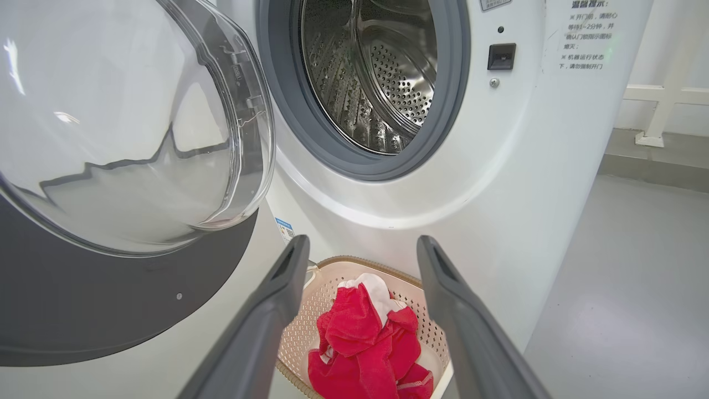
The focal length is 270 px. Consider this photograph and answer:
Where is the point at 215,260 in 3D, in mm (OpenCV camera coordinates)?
(-193, 55, 383)

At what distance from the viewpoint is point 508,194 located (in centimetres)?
29.5

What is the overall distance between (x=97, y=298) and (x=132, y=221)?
77 mm

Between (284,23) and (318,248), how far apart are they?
0.447 meters

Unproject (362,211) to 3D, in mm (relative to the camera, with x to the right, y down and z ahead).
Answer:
(18, -18, 498)

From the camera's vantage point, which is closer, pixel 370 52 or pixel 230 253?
pixel 230 253

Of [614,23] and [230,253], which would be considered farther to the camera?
[230,253]

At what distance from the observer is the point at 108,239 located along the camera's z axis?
0.251 meters

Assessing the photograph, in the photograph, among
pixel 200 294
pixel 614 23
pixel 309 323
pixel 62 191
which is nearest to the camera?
pixel 614 23

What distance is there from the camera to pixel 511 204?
0.981ft

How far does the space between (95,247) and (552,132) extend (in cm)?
42.4

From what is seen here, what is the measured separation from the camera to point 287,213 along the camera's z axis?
661 mm

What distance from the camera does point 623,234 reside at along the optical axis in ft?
2.187

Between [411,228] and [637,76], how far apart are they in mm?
1066

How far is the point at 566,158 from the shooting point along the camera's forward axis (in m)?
0.243

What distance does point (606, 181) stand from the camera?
33.36 inches

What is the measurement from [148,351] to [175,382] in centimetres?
13.2

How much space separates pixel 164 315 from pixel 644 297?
0.846 metres

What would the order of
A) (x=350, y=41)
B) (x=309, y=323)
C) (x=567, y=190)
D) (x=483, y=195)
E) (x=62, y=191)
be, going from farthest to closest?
(x=350, y=41), (x=309, y=323), (x=483, y=195), (x=567, y=190), (x=62, y=191)

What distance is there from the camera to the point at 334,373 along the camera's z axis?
45.7 centimetres

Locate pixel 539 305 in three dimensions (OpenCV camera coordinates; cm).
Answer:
(24.4, 10.9, 34.9)

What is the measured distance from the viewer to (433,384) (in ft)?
1.476

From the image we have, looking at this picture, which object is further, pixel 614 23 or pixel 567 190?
pixel 567 190
